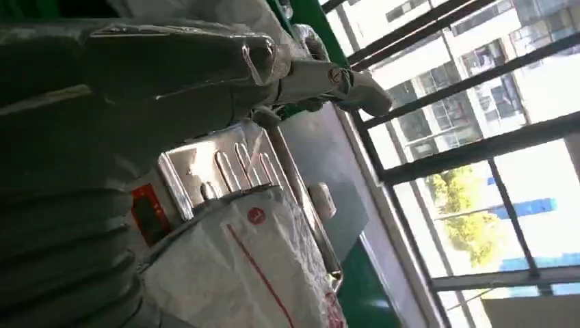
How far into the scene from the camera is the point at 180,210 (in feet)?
0.975

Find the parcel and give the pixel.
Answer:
(232, 274)

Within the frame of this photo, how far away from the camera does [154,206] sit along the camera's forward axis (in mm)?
291

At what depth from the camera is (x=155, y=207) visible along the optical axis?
0.291 meters

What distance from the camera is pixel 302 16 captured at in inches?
26.48

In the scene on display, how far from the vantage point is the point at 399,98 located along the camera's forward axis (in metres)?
2.552

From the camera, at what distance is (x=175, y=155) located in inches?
12.31

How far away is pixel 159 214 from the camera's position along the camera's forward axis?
292 mm
